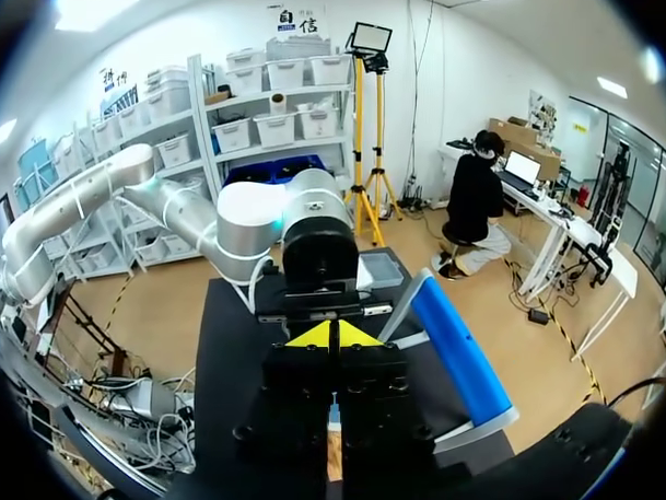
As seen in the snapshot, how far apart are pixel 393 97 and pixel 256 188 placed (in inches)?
90.67

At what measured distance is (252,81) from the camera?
50.81 inches

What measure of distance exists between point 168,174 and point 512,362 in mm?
2894

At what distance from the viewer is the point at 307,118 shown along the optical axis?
4.850 feet

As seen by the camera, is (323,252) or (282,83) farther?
(282,83)

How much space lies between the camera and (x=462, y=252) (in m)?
1.69

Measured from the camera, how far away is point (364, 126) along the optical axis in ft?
6.75

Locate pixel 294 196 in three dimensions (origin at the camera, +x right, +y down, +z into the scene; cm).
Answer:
(-5.6, -7.8, 32.7)

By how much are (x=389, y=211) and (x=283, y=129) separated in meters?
1.51

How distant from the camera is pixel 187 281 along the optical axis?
1.82 meters

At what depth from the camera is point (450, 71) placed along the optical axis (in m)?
1.81

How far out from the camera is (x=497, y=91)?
198.0 cm

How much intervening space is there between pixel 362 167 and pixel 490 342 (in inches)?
79.85

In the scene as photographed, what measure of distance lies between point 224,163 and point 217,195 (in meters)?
0.48

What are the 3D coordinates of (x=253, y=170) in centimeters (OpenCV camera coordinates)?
(-76.8, -75.7, 202.3)

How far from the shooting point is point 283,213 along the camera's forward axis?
32.9cm

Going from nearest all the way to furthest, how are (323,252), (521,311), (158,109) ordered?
(323,252)
(158,109)
(521,311)

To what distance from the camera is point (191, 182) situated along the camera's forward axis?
1654mm

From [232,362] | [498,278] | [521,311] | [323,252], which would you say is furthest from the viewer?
[498,278]

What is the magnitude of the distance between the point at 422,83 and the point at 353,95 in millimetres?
1107

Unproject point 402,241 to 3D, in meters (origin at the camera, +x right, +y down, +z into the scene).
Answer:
(0.683, -0.083, 2.182)

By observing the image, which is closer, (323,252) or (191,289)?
(323,252)

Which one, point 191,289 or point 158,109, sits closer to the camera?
point 158,109
